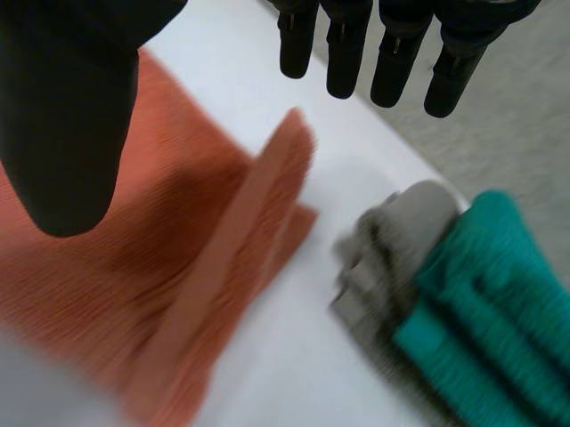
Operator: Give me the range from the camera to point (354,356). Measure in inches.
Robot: 9 in
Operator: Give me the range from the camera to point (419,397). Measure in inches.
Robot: 9 in
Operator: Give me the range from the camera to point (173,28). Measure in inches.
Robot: 14 in
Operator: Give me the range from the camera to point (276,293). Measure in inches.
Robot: 9 in
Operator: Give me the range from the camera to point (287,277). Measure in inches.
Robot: 9 in
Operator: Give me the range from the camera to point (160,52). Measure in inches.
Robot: 12 in
